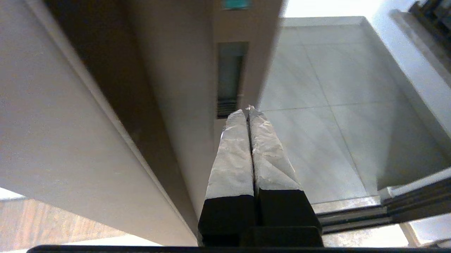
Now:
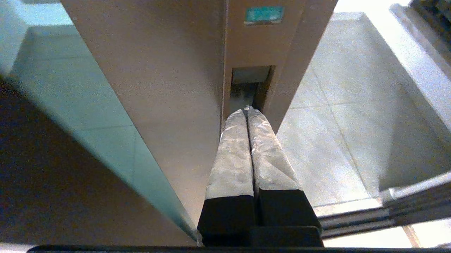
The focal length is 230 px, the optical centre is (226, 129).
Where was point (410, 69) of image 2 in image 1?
[408, 72]
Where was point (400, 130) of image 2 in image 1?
[398, 131]
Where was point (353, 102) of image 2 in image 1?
[353, 103]
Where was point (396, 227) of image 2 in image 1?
[393, 225]
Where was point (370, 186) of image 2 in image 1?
[368, 184]
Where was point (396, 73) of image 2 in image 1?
[394, 77]
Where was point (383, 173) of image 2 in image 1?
[381, 173]
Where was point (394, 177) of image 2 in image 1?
[392, 177]
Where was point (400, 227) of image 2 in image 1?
[397, 224]
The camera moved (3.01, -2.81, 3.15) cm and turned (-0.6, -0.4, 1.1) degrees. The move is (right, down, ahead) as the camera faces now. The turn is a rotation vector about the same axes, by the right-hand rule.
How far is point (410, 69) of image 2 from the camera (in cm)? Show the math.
In image 1: (408, 72)
Lens distortion: small
With the camera's turn undone = (408, 72) rotated by (0.6, 0.4, -1.1) degrees = (410, 66)
Shift in y = 66 - 69 = -3 px, too small to triangulate
Depth ≈ 150.1 cm
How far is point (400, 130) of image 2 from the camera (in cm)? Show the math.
In image 1: (398, 131)
Lens distortion: small
With the camera's turn undone = (398, 131) rotated by (0.6, 0.4, -1.1) degrees = (401, 125)
Shift in y = 125 - 130 = -5 px, too small to triangulate
Depth ≈ 141.0 cm
